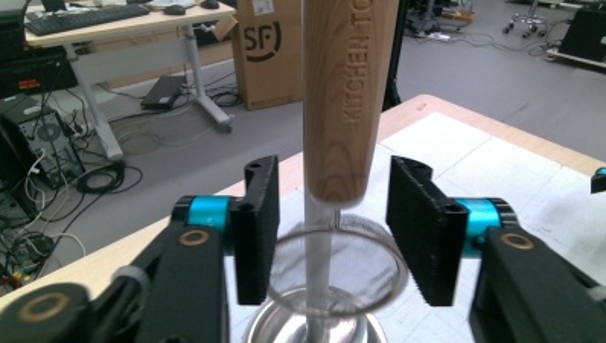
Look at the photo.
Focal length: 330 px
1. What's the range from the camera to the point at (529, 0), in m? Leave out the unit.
4.059
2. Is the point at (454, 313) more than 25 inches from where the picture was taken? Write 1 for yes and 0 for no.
0
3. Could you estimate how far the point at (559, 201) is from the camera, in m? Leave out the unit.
0.506
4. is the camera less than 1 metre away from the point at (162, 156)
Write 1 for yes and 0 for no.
0
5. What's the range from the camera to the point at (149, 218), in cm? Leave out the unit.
132.6
